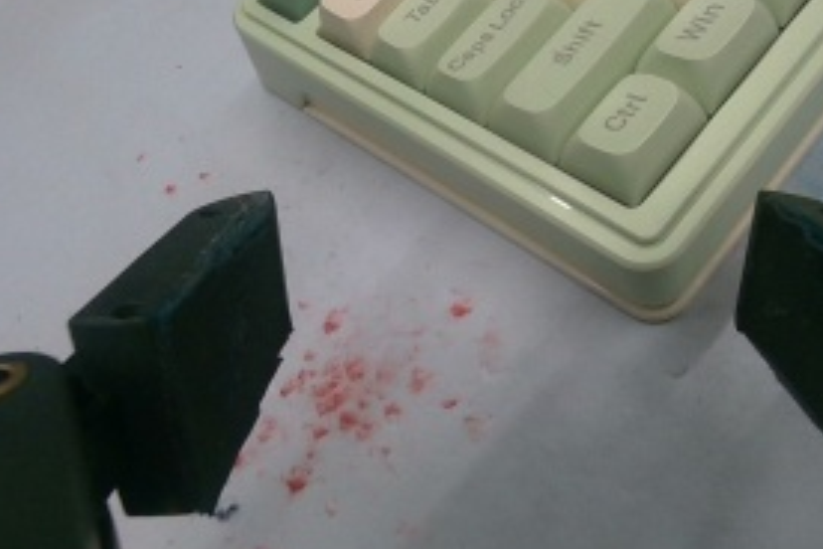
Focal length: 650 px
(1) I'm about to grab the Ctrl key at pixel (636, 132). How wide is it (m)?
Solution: 0.022m
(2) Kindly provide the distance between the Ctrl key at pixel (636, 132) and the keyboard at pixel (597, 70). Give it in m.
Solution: 0.018m
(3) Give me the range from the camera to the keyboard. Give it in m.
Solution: 0.122m
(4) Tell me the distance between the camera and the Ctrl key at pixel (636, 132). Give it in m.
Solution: 0.112m
